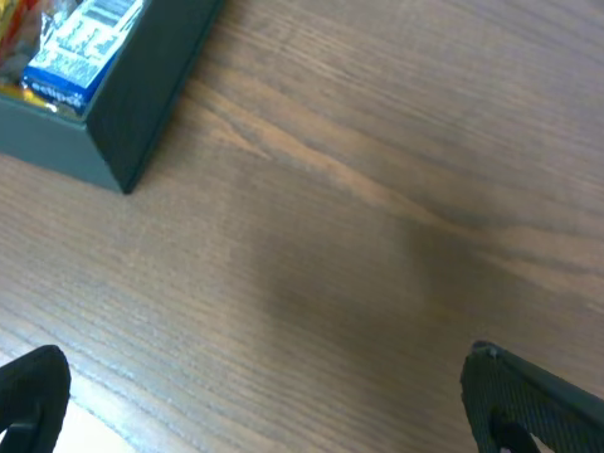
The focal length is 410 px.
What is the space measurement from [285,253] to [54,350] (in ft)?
0.543

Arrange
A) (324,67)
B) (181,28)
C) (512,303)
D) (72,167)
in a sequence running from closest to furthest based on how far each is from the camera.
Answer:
(72,167), (181,28), (512,303), (324,67)

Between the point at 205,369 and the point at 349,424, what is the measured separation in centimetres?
8.2

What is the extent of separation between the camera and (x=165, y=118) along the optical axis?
0.839 ft

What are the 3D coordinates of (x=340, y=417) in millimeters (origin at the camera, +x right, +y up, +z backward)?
(20, -102, -222)

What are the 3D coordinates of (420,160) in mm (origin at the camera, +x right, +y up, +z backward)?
(79, 44, -281)

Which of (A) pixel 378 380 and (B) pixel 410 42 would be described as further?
(B) pixel 410 42

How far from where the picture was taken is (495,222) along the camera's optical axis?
27.6 cm

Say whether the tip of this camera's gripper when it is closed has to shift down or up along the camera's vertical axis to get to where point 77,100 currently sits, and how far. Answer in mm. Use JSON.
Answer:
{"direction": "up", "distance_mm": 93}

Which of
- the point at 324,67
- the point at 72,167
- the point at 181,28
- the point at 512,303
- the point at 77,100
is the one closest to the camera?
the point at 77,100

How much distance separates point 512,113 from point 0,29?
323 millimetres

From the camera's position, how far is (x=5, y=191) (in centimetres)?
22.4

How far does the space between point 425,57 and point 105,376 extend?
301 millimetres

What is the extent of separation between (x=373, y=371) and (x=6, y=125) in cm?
23.0

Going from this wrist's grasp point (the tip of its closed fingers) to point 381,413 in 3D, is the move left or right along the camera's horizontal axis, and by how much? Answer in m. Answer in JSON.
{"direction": "right", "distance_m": 0.052}

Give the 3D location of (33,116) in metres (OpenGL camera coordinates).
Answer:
(-0.117, 0.048, -0.166)

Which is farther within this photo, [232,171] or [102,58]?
[232,171]

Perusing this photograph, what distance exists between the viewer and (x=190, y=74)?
0.270 meters

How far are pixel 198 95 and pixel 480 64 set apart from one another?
210mm

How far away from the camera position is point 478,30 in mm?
328

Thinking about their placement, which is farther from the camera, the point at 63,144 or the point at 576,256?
the point at 576,256

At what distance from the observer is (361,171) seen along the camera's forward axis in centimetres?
27.0

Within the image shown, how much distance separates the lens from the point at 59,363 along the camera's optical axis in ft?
0.283

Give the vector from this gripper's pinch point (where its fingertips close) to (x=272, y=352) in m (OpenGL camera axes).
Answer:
(-0.007, -0.035, -0.131)

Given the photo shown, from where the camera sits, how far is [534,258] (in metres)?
0.273

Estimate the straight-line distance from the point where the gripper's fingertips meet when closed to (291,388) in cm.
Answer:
13.8

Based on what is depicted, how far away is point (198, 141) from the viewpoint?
0.256m
